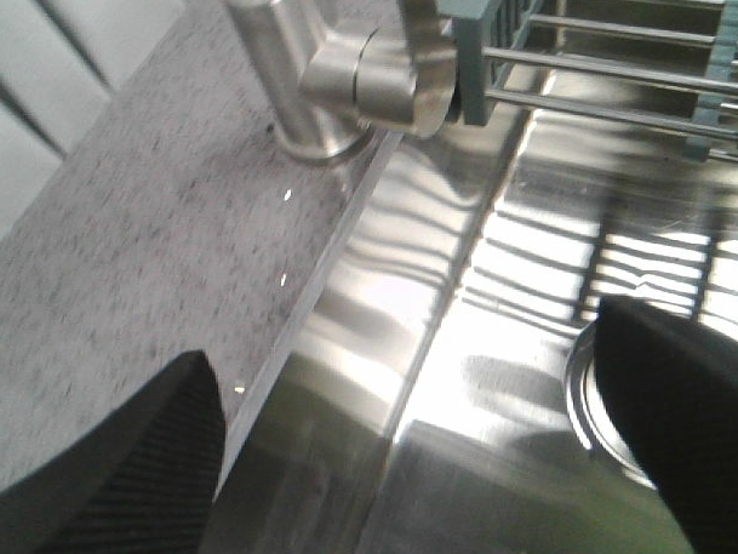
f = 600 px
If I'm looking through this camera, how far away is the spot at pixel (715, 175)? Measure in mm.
452 millimeters
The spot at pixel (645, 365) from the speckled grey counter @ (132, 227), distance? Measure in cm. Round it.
26 centimeters
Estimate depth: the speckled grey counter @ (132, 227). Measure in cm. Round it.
30 centimeters
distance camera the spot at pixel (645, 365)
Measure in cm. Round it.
10 centimeters
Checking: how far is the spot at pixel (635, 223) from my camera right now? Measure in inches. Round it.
18 inches
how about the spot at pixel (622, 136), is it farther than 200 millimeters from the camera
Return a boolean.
True
